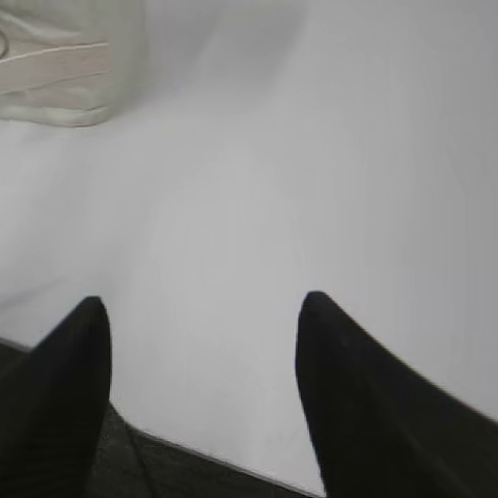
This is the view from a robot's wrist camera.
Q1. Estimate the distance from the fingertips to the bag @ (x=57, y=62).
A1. approx. 12.9in

